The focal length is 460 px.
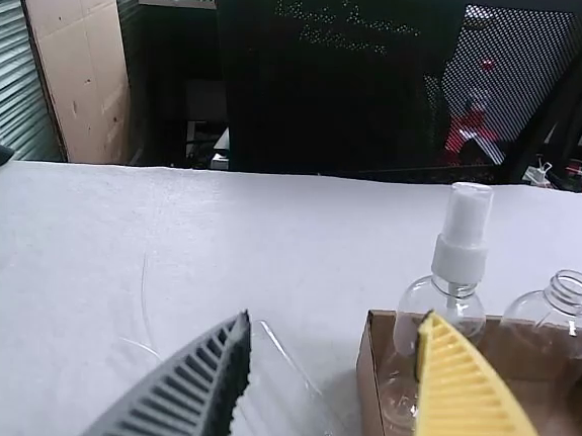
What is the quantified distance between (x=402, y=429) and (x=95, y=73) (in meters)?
1.50

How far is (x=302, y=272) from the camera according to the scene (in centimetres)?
40.3

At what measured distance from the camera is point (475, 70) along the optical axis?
62.6 centimetres

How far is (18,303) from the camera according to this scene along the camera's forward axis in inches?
13.95

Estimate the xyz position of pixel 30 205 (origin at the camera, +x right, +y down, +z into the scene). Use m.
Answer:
(-0.269, -0.012, 0.472)

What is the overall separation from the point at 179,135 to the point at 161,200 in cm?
185.1

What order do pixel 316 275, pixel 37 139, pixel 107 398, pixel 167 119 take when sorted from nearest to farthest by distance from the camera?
pixel 107 398 < pixel 316 275 < pixel 37 139 < pixel 167 119

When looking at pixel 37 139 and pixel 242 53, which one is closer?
pixel 242 53

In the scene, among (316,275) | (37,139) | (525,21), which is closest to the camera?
(316,275)

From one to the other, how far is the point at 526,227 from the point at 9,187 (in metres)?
0.56

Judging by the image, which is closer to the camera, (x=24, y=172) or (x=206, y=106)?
(x=24, y=172)

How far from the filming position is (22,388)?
0.953 ft

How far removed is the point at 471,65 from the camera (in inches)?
24.41

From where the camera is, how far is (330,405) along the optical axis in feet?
0.96

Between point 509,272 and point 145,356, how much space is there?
0.32 m

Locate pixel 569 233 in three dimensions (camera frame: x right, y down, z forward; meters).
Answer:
(0.286, 0.016, 0.474)

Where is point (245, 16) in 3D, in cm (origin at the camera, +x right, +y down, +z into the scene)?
(-5.7, -25.2, 57.9)

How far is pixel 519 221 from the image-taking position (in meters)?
0.49

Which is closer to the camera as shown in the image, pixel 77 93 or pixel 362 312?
pixel 362 312

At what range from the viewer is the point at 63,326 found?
0.34m

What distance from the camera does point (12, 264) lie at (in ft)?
1.29

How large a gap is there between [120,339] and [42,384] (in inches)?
2.20

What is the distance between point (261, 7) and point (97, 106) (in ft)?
3.62
